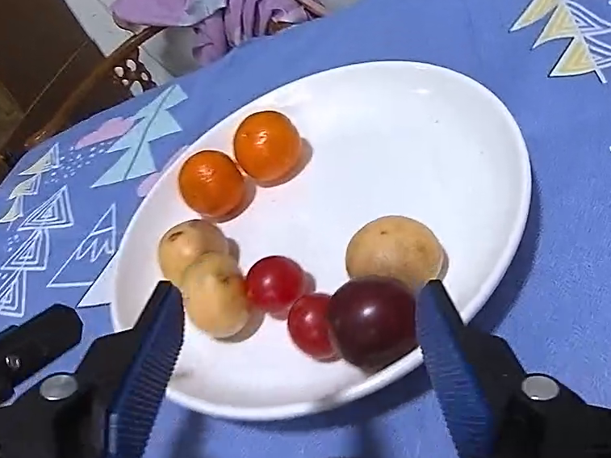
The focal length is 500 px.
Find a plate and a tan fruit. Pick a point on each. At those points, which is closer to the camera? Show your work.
Plate: at (418, 140), depth ≈ 31.2 cm
Tan fruit: at (395, 246), depth ≈ 22.0 cm
Depths: 22.0 < 31.2
Answer: tan fruit
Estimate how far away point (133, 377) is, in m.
0.085
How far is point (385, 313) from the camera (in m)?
0.185
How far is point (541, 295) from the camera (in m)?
0.208
